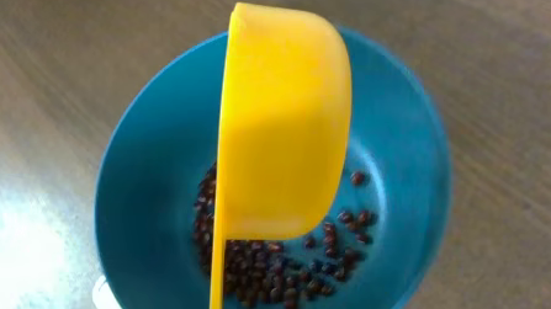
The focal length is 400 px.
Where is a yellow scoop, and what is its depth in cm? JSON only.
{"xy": [285, 95], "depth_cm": 9.7}
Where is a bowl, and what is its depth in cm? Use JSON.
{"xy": [159, 156], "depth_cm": 24.5}
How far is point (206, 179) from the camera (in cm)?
26.3
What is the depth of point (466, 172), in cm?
24.5
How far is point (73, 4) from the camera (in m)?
0.442
